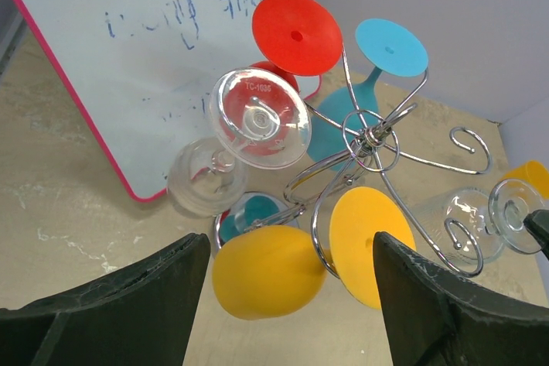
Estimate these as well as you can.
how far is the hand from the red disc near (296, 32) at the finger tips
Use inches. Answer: Approximately 7.2 inches.
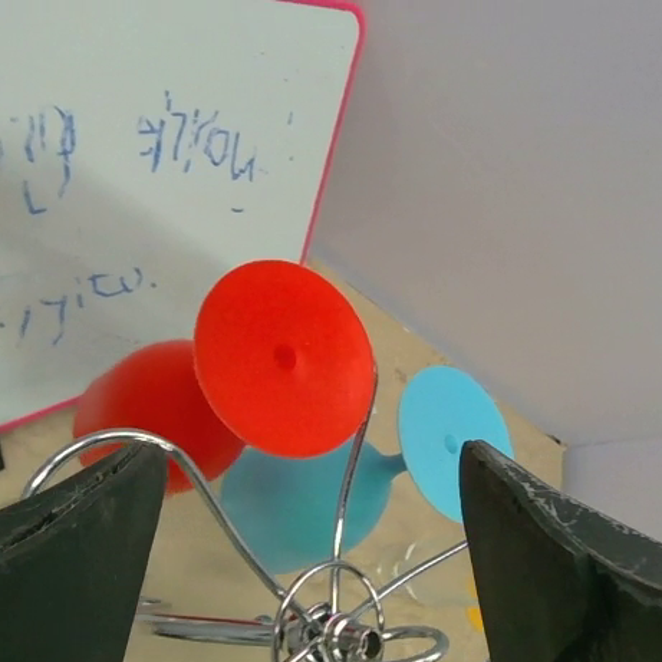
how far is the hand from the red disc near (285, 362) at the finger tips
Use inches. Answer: Approximately 3.0 inches.
